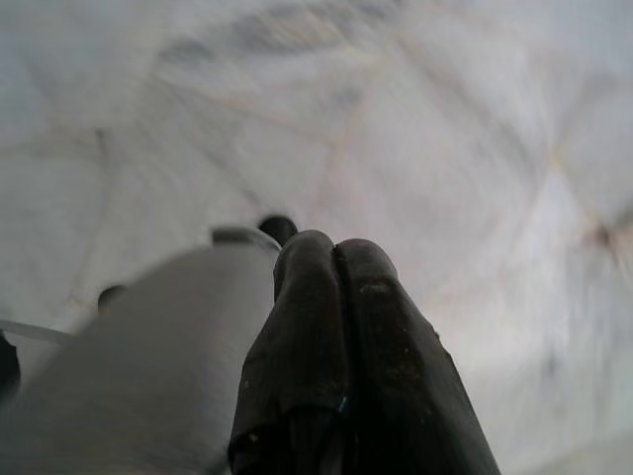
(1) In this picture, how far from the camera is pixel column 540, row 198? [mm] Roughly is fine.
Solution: 619 mm
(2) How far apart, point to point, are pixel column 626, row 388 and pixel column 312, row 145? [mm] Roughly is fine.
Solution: 632 mm
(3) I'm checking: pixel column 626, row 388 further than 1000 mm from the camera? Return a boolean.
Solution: False
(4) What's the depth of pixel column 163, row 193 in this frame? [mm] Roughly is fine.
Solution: 633 mm
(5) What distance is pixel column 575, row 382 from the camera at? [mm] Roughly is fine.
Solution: 640 mm
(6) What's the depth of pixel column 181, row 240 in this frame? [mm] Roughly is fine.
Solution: 638 mm
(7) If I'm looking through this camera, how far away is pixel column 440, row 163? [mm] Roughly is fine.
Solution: 618 mm
